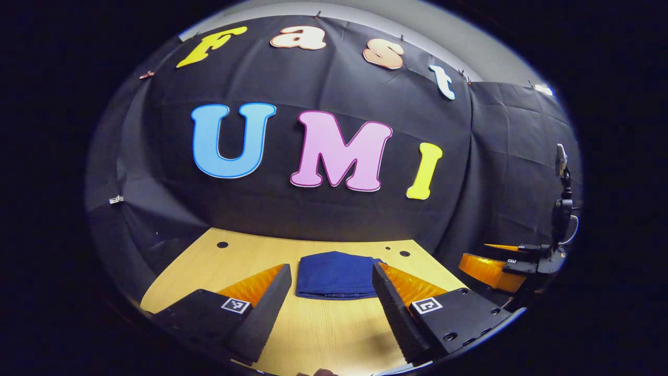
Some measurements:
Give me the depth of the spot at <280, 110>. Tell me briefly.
The camera is 473mm from the spot at <280, 110>.

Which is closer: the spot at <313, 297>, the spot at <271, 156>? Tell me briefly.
The spot at <313, 297>, by the look of it.

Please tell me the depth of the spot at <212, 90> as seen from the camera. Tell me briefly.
Approximately 368mm.

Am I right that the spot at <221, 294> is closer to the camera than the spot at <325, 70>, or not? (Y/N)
Y

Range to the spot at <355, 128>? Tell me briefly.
Roughly 549mm.

